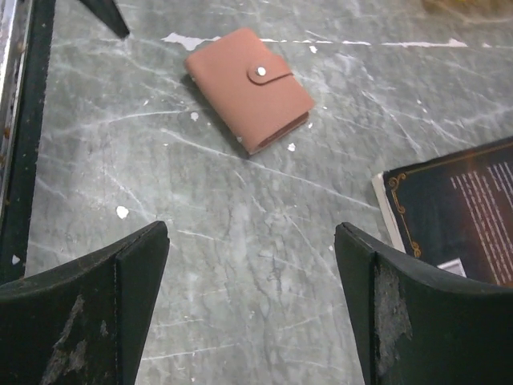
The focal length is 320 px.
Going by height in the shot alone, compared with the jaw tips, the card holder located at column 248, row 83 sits higher.
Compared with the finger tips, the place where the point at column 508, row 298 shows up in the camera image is lower.
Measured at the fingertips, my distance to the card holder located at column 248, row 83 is 17.4 centimetres.
